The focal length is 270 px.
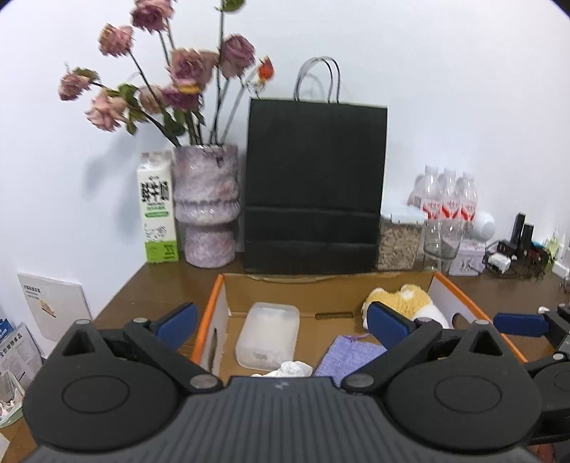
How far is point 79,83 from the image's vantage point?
0.32 meters

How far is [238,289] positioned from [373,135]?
347mm

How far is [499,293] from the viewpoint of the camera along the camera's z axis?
425 millimetres

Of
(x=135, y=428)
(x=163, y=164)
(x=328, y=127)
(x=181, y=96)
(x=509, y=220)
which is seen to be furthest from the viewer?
(x=509, y=220)

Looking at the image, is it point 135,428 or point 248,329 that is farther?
point 248,329

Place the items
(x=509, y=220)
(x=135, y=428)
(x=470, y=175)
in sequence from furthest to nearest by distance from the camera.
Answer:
(x=509, y=220) > (x=470, y=175) > (x=135, y=428)

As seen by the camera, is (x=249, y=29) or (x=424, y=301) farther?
(x=249, y=29)

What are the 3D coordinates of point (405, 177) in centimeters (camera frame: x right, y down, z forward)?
(29.1, -14.7, 57.7)

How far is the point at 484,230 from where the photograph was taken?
54.9 cm

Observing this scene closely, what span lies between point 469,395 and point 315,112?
472 mm

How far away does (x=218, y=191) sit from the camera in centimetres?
47.1

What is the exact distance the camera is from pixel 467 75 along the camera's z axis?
47.0 cm

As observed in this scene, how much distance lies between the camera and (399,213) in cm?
49.3

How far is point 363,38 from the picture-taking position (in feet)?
1.51

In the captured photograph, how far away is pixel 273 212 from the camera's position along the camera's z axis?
48.8 cm

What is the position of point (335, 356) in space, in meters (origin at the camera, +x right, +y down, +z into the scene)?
(0.062, 0.140, 0.290)

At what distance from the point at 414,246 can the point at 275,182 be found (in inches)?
12.54

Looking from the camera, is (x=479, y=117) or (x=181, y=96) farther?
(x=479, y=117)

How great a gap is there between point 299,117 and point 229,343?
382mm

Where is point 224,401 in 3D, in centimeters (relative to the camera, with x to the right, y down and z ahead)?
(-1.3, 3.7, 5.1)

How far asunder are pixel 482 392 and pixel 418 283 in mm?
372

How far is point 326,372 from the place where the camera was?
0.27 meters

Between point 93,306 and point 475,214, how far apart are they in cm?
119.8
